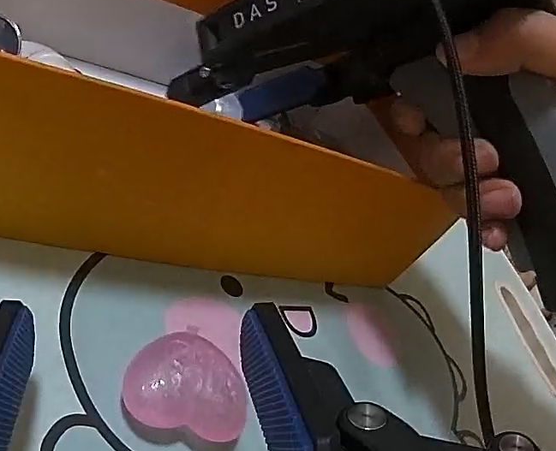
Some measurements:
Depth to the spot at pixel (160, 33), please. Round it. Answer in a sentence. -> It's roughly 26 cm from the lens.
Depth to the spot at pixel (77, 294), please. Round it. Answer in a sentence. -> It's roughly 16 cm from the lens.
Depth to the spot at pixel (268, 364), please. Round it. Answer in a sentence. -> It's roughly 10 cm from the lens.
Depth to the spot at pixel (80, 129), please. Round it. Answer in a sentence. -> It's roughly 14 cm from the lens.
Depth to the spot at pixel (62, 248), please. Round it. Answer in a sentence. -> It's roughly 17 cm from the lens.
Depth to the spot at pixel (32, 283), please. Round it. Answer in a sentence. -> It's roughly 15 cm from the lens.
